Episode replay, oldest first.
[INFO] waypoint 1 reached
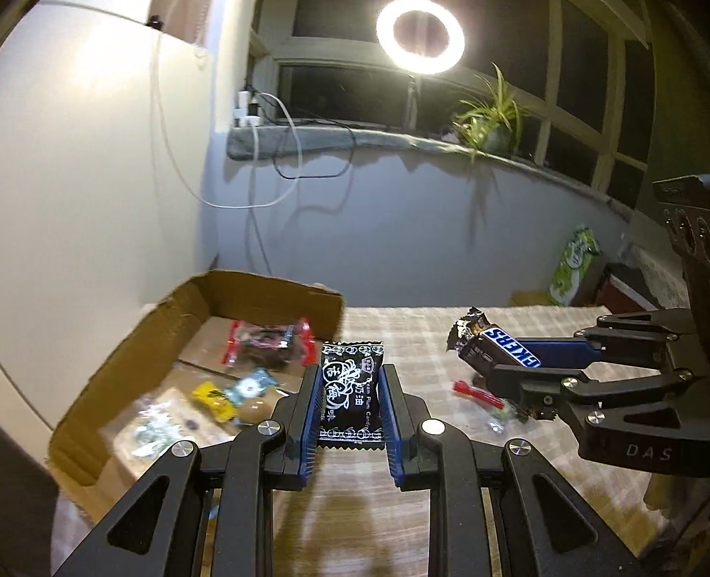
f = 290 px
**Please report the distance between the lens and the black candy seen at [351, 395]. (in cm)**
11.2

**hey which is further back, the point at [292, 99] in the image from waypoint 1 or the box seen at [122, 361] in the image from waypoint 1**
point at [292, 99] in the image from waypoint 1

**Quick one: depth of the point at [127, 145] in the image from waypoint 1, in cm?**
24.9

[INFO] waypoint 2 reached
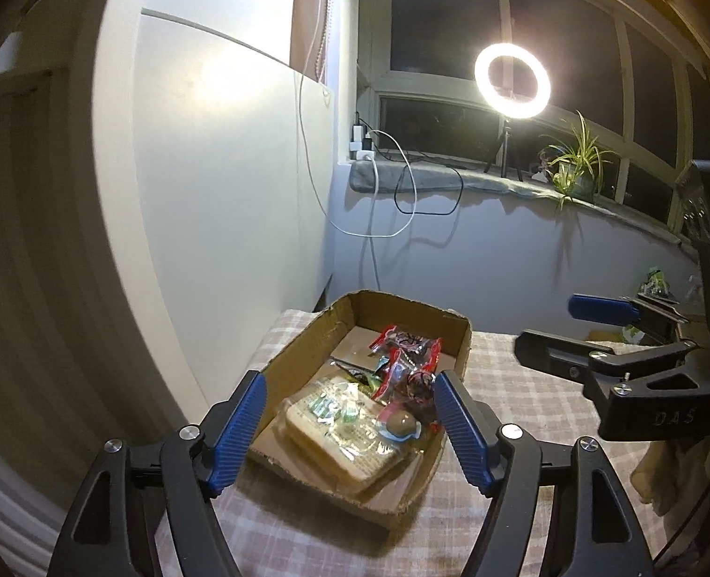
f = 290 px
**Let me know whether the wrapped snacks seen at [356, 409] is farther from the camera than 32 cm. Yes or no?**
no

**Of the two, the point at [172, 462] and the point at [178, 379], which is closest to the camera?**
point at [172, 462]

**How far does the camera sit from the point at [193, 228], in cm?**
23.0

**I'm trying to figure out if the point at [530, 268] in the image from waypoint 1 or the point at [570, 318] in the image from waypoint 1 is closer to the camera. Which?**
point at [570, 318] in the image from waypoint 1

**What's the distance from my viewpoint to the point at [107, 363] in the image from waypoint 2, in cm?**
20.5

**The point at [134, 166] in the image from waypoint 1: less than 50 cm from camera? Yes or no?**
yes

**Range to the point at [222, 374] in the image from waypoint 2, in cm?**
29.9

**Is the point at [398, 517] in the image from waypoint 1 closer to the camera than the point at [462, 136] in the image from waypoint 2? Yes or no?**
yes

